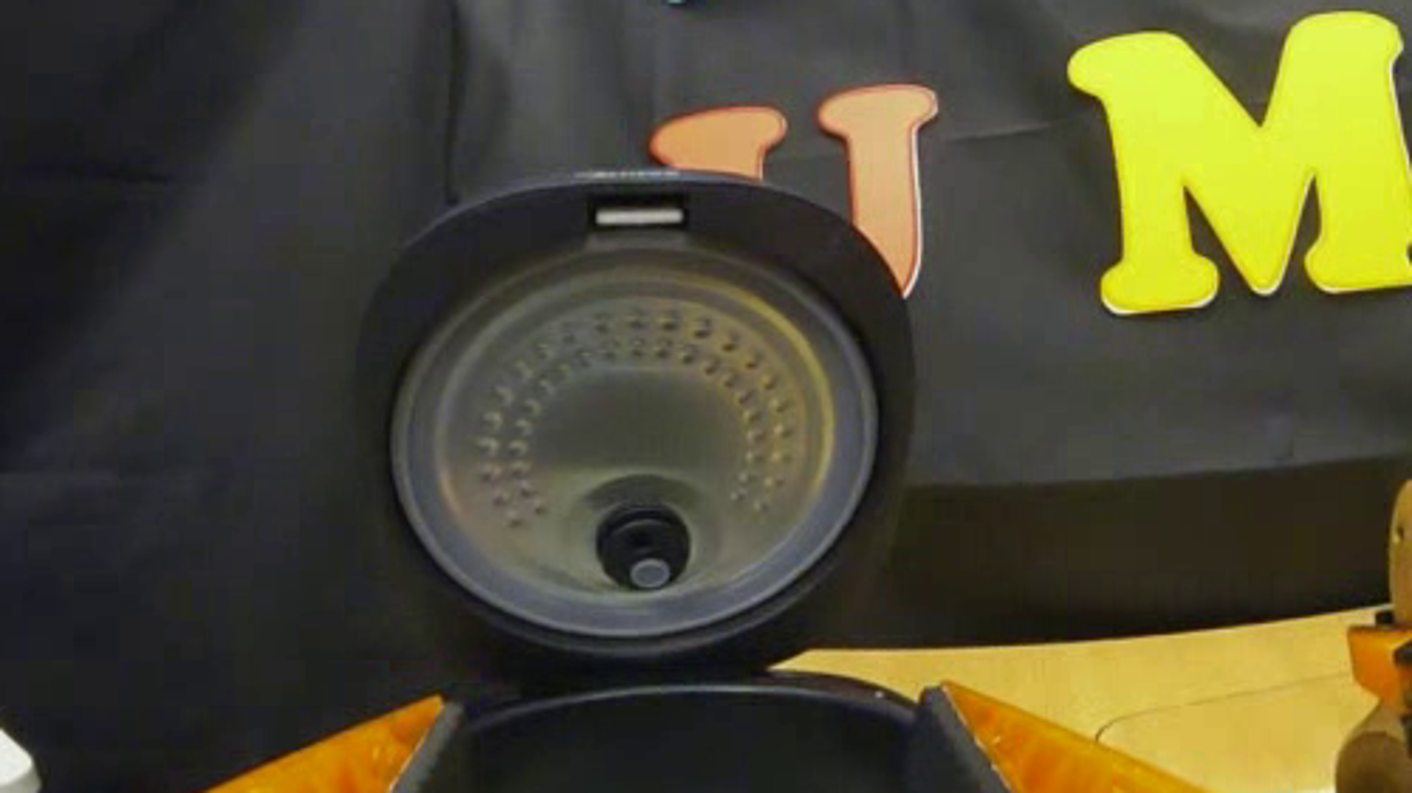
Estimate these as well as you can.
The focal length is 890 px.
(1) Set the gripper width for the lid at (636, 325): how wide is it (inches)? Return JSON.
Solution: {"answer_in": 7.7}
